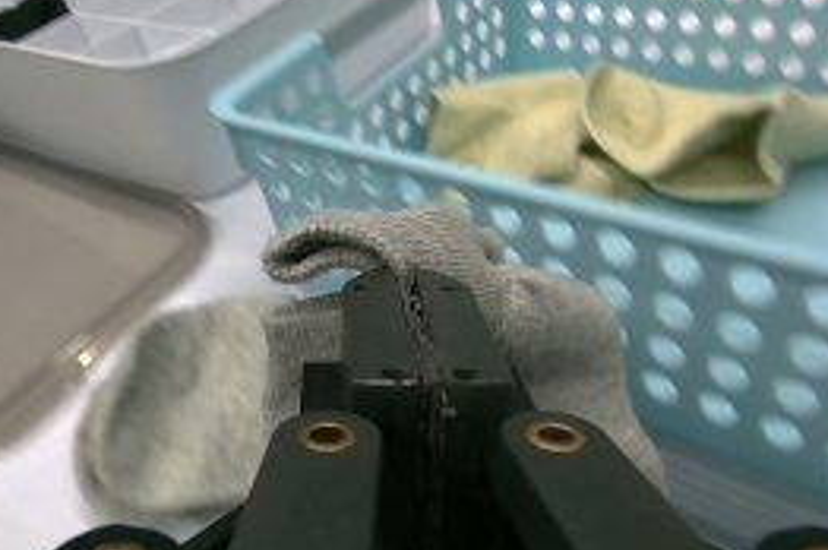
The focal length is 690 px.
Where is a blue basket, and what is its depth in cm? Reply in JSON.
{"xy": [816, 305], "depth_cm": 14.1}
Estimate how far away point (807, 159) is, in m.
0.27
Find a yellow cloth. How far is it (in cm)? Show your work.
Pixel: (602, 131)
Edge pixels: (435, 109), (824, 157)
Size in pixels = √((824 - 435)² + (157 - 109)²) = 392 px
Real size ≈ 15.7 cm
Depth = focal length × real size / size in pixels = 690 × 15.7 / 392 = 27.6 cm
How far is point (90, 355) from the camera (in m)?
0.28
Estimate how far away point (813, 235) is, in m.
0.25
